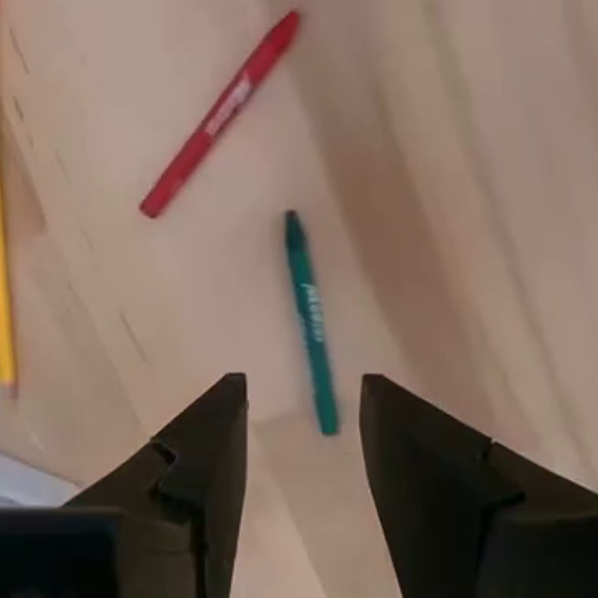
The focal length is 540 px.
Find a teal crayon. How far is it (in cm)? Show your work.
Pixel: (304, 289)
Edge pixels: (291, 212), (332, 434)
Size in pixels = sqrt((332 - 291)**2 + (434 - 212)**2) = 226 px
Actual size ~ 8.9 cm
Distance = focal length * actual size / size in pixels = 540 * 8.9 / 226 = 21.3 cm
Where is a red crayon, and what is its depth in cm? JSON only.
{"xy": [259, 63], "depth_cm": 18.6}
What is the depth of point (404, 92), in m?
0.184
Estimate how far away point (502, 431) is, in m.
0.207
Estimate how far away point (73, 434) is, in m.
0.235
